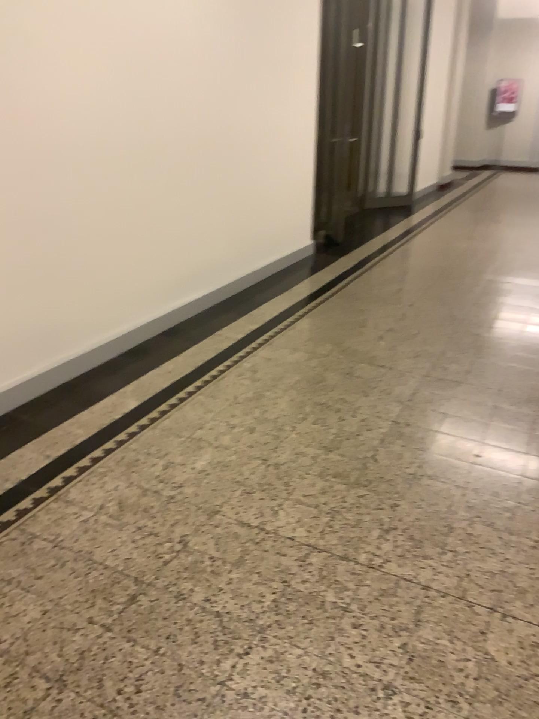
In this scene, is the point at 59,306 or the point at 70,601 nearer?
the point at 70,601

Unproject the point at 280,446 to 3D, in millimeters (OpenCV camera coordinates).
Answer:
(55, 423, 2676)

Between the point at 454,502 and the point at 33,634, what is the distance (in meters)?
1.53

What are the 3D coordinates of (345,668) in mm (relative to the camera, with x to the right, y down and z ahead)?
(210, 862, 1634)

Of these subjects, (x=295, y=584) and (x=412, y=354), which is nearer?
(x=295, y=584)

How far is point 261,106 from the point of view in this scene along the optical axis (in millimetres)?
4438

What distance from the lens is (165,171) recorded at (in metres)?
3.64

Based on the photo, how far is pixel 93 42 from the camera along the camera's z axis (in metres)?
2.95

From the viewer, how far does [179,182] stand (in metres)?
3.78

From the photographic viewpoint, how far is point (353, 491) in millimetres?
2369

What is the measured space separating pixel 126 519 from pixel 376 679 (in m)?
1.04

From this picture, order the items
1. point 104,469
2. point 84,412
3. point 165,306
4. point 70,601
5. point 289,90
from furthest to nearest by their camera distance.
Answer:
point 289,90
point 165,306
point 84,412
point 104,469
point 70,601

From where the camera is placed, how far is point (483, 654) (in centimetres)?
169

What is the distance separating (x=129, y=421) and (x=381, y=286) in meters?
2.72

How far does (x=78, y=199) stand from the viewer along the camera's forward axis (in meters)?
3.08

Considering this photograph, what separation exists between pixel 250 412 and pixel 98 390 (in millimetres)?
839

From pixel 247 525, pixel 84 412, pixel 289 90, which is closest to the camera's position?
pixel 247 525

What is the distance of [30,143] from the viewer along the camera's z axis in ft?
9.06

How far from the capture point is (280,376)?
3.35 metres

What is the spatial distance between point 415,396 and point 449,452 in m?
0.53

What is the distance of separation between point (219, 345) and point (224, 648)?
2.25 m

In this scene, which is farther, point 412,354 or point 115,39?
point 412,354

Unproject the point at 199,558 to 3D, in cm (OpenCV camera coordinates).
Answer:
(-23, 70, 202)
